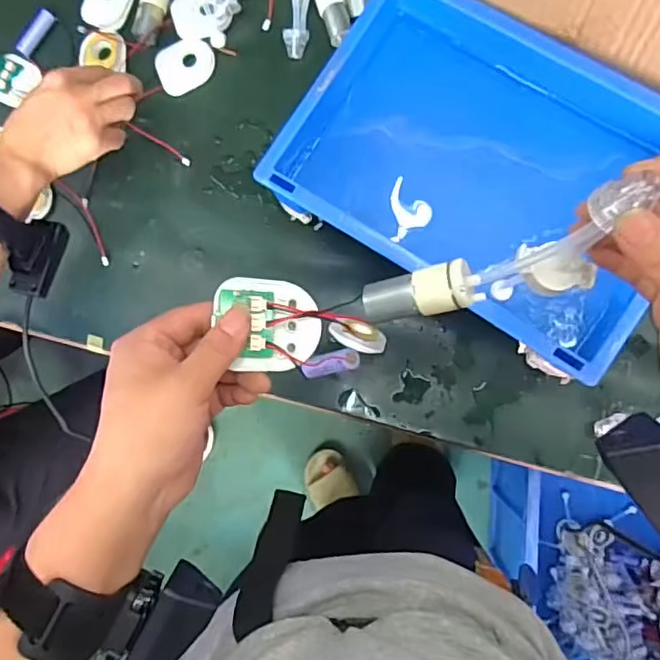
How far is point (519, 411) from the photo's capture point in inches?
20.72

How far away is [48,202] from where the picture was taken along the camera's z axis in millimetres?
581

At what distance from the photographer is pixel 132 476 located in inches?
10.23

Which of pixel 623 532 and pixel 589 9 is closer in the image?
pixel 589 9

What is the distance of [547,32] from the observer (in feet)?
1.574

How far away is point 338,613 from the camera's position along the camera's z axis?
365 millimetres

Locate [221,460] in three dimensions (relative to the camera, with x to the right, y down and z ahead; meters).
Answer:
(-0.254, 0.305, 1.349)

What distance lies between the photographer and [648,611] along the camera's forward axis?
1.146 m

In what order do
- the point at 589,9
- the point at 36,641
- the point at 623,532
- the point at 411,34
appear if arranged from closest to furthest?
the point at 36,641 → the point at 589,9 → the point at 411,34 → the point at 623,532

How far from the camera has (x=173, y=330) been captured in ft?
0.979

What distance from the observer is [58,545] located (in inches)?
10.28

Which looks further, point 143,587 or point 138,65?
point 138,65

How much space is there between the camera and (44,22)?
59.6 centimetres

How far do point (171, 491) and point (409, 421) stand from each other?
0.285 m

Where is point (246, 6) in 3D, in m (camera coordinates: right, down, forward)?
(-0.082, -0.314, 0.572)

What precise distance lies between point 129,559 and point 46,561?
3.7cm

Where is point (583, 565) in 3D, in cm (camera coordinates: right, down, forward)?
(50.4, 47.0, 119.0)

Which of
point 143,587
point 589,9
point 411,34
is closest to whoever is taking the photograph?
point 143,587

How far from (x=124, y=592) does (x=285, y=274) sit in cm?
34.0

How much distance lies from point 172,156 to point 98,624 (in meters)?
0.439

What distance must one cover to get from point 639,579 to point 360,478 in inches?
22.36

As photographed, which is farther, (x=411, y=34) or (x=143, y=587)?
(x=411, y=34)

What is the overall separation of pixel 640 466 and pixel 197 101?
50.3cm
